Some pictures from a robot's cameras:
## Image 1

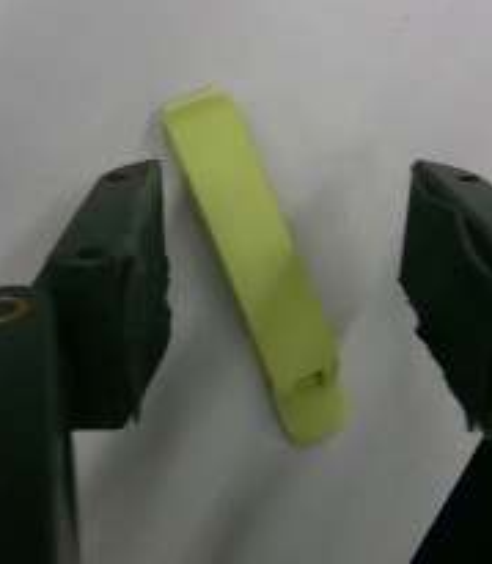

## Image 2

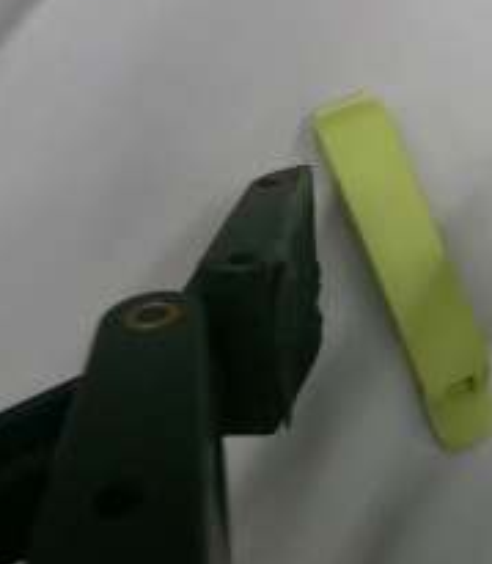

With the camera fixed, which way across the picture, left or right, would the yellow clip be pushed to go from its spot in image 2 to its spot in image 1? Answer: Left
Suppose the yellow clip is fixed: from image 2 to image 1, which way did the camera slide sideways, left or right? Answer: Right
